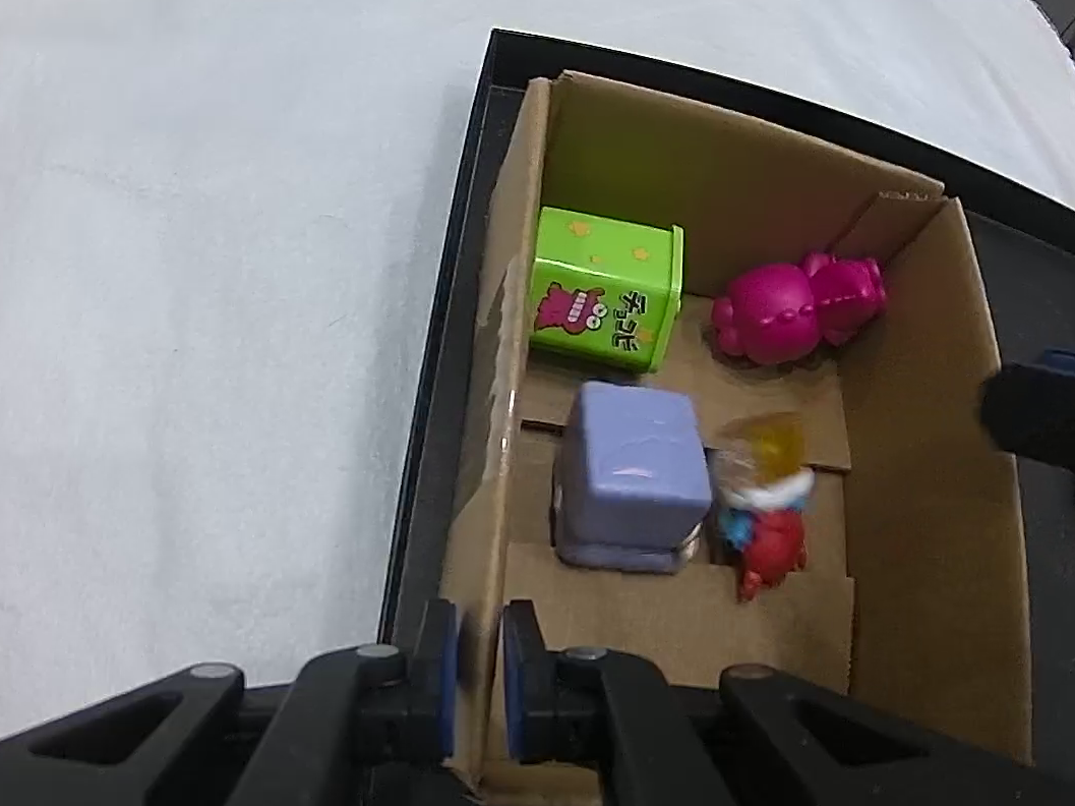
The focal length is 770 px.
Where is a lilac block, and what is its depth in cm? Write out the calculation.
Location: (635, 476)
Edges: (627, 548), (645, 387)
Span in the image = √((645 − 627)² + (548 − 387)²) = 162 px
Physical span ≈ 5.0 cm
Depth = focal length × physical span / span in the image = 770 × 5.0 / 162 = 23.8 cm
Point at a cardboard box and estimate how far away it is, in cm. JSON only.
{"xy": [906, 610], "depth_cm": 22.3}
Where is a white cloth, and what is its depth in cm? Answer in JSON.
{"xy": [70, 159], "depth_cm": 31.7}
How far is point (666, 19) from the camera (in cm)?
39.9
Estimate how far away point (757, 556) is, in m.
0.24
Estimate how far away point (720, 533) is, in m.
0.25
